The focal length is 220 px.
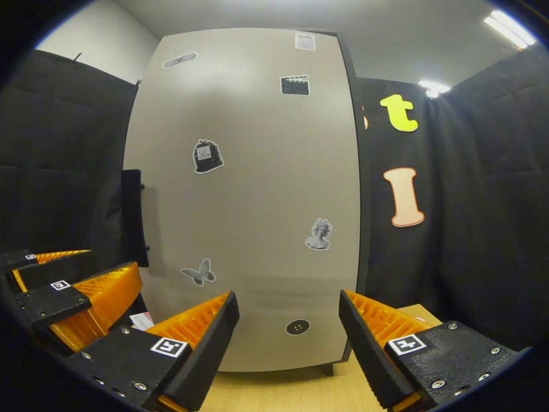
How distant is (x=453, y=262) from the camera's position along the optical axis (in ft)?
2.154

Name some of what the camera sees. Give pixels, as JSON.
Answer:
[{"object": "cabinet door", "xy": [247, 195]}, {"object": "handle", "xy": [131, 218]}]

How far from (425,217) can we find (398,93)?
0.869 metres

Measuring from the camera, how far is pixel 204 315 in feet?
0.362

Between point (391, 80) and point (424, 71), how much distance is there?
35.1 centimetres

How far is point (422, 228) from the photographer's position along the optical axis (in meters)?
0.780

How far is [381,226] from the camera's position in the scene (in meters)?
0.831

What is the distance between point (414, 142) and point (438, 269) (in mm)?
745

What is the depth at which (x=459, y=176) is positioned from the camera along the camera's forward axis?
2.310ft

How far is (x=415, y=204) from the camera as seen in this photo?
81.4 centimetres

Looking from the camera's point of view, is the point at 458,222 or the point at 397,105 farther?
the point at 397,105

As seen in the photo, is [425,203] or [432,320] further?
[425,203]

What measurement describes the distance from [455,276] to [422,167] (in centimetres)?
62.2

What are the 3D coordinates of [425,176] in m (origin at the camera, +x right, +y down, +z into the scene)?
(0.735, -0.160, 0.828)

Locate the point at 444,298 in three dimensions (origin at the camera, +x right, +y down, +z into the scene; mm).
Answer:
(783, 505, 649)

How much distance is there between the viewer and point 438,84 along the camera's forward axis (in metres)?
0.833

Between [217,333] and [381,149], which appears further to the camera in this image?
[381,149]

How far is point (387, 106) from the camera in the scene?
0.953 metres
